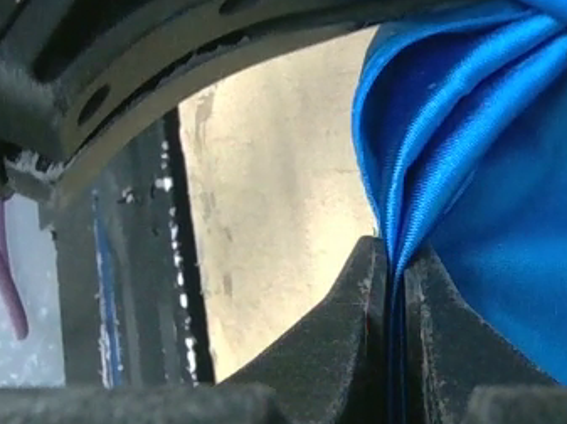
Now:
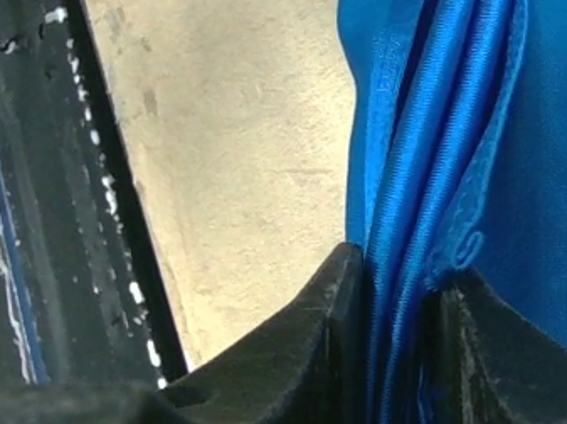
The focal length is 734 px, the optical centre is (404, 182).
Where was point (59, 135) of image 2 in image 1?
[158, 288]
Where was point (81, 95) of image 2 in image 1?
[176, 260]
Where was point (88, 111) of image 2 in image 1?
[180, 276]
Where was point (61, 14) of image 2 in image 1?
[168, 183]
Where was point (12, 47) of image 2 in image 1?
[130, 198]
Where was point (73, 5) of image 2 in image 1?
[177, 176]
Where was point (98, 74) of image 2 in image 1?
[191, 244]
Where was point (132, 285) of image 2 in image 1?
out of view
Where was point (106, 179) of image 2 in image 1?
[189, 340]
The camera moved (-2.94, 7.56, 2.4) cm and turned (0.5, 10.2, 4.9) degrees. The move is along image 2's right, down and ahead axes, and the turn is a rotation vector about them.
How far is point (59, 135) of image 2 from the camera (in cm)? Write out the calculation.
Same point in image 1: (158, 288)
Lens distortion: small
Corrected for the turn = (158, 288) rotated by (-0.5, -10.2, -4.9) degrees = (13, 332)
Disparity in y = 332 - 135 = 197 px
Pixels from centre = 332 - 182 = 150 px
Depth = (focal length * move down - pixels from centre * move ahead) / disparity = (734 * 7.56 - 150 * 2.4) / 197 = (5549.04 - 360) / 197 = 5189.04 / 197 = 26.3 cm
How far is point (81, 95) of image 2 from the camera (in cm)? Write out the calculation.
Same point in image 1: (176, 260)
Lens distortion: small
Corrected for the turn = (176, 260) rotated by (-0.5, -10.2, -4.9) degrees = (31, 299)
Disparity in y = 299 - 95 = 204 px
Pixels from centre = 299 - 182 = 117 px
Depth = (focal length * move down - pixels from centre * move ahead) / disparity = (734 * 7.56 - 117 * 2.4) / 204 = (5549.04 - 280.8) / 204 = 5268.24 / 204 = 25.8 cm
